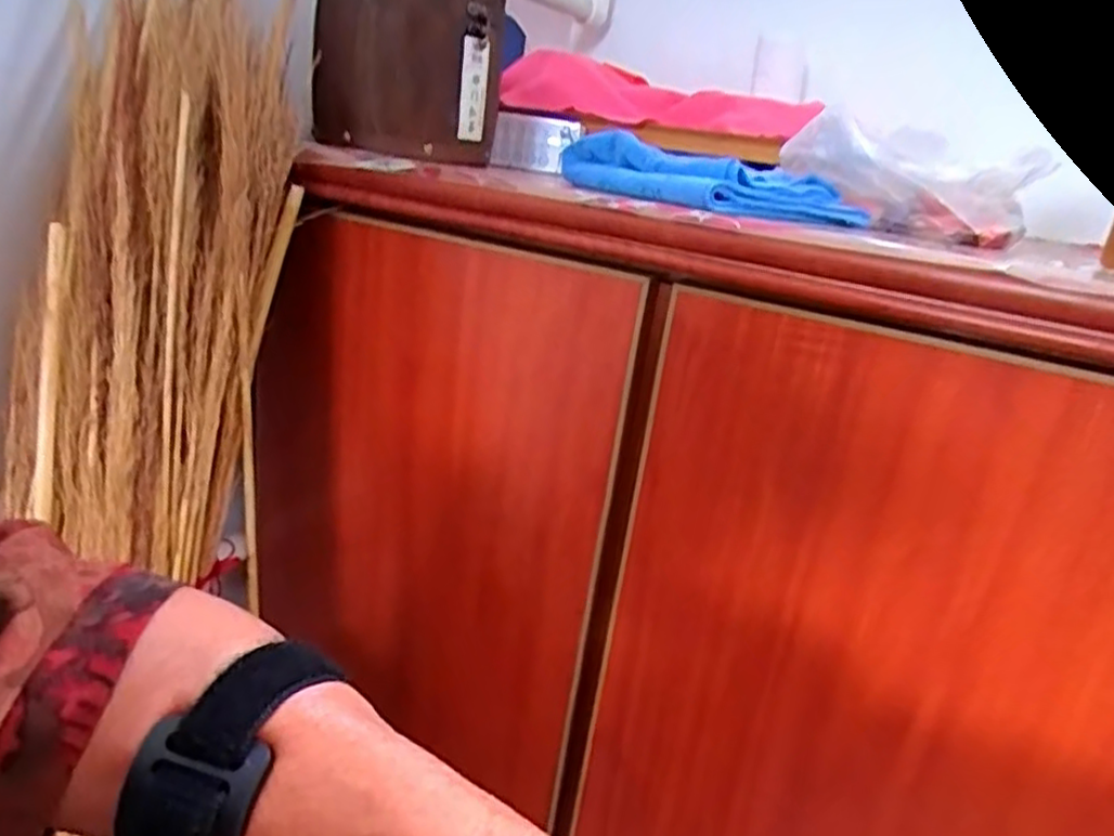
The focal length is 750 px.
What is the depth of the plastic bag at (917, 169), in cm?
57.9
